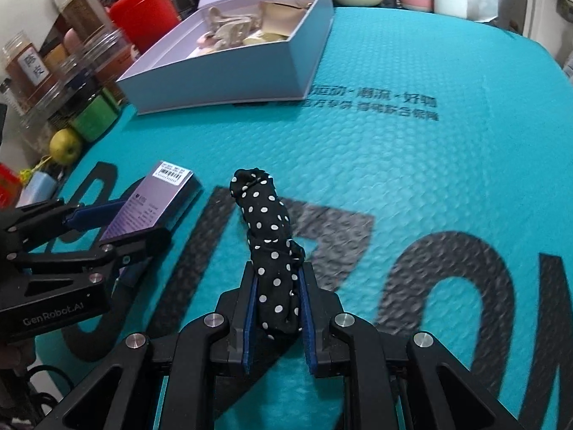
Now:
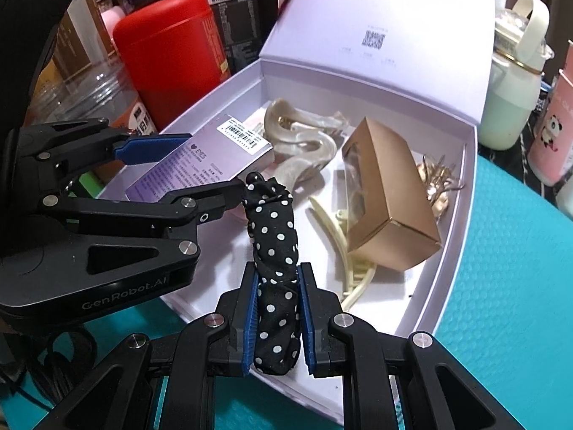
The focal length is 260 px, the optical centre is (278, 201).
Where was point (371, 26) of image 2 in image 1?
out of view
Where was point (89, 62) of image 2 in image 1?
[101, 25]
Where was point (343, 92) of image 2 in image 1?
[250, 4]
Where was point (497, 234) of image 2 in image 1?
[371, 26]
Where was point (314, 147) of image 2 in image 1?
[236, 21]
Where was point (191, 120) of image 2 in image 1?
[167, 41]
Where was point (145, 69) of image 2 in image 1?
[134, 26]
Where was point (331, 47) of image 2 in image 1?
out of view
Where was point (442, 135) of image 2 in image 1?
out of view
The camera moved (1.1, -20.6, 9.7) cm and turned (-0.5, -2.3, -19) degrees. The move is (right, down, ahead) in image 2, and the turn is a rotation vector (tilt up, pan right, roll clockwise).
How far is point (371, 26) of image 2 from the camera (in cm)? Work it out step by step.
Match in image 1: out of view, so can't triangulate
Estimated depth ≈ 19.3 cm
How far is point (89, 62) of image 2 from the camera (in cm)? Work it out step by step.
Match in image 1: (101, 25)
Lens distortion: too large to triangulate
Estimated depth ≈ 15.2 cm
